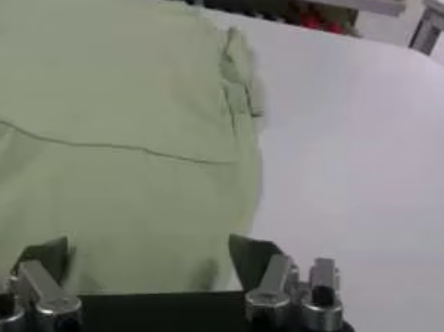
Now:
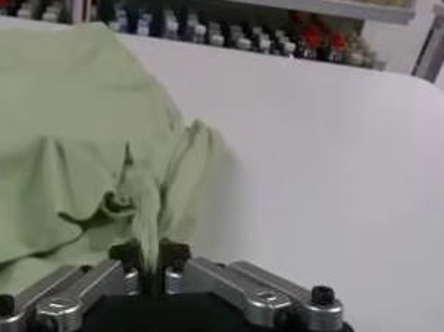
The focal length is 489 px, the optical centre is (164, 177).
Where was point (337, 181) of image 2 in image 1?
[355, 115]
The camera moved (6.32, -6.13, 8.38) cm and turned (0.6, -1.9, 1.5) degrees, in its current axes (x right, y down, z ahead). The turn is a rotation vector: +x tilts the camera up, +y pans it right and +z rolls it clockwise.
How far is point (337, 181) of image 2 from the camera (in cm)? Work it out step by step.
In image 1: (355, 115)
Lens distortion: small
With the camera's turn undone = (355, 115) rotated by (-0.6, 1.9, -1.5) degrees = (372, 114)
Disparity in y = 114 - 181 = -67 px
Pixels from centre = 114 - 177 = -63 px
Depth = (focal length · move down - pixels from centre · move ahead) / disparity = (489 · (-6.13) - (-63) · 8.38) / (-67) = (-2997.57 - (-527.94)) / (-67) = -2469.63 / (-67) = 36.9 cm
